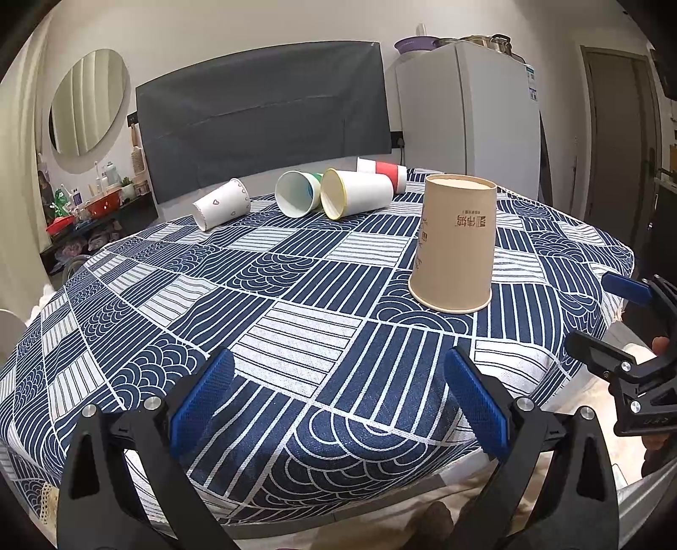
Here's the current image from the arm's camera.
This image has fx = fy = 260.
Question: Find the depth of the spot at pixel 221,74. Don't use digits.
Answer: seventy-nine centimetres

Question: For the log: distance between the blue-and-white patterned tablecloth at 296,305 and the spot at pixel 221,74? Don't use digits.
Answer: one hundred eighteen centimetres

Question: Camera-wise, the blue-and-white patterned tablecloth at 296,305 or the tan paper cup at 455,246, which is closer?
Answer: the tan paper cup

